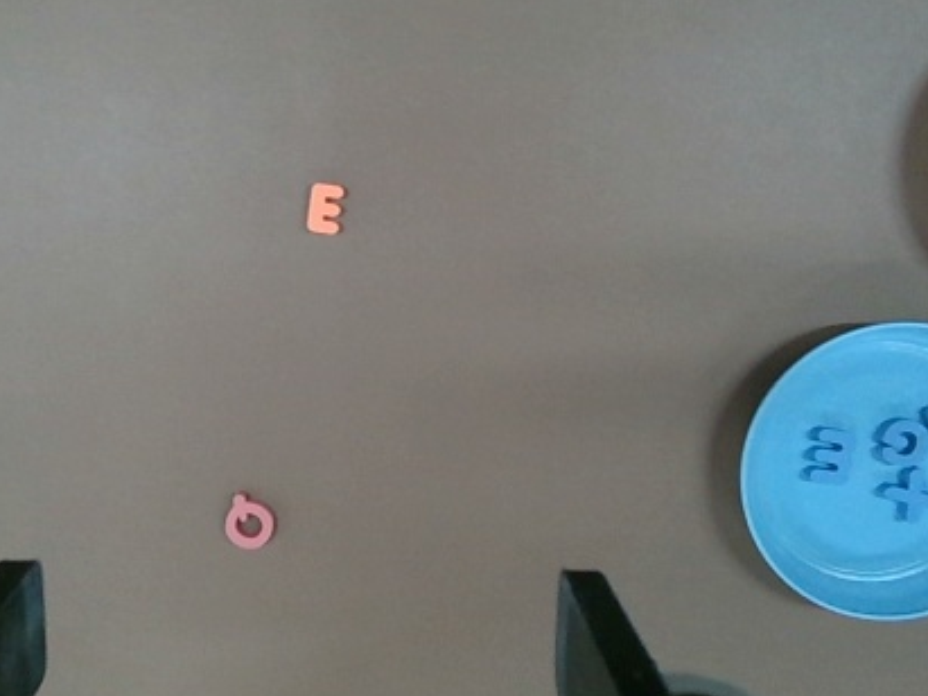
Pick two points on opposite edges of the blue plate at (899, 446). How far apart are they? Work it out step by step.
Real size: about 19.4 cm
Edges: (897, 324), (897, 618)
Apparent size = 618 - 324 = 294 px
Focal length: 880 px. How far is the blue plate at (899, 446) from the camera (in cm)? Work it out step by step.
Depth = focal length * real size / apparent size = 880 * 19.4 / 294 = 58.1 cm
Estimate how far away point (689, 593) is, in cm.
59.5
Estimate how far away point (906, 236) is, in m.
0.56
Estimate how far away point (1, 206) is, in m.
0.58
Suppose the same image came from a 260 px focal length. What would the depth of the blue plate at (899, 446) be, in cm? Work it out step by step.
Depth = focal length * real size / apparent size = 260 * 19.4 / 294 = 17.2 cm
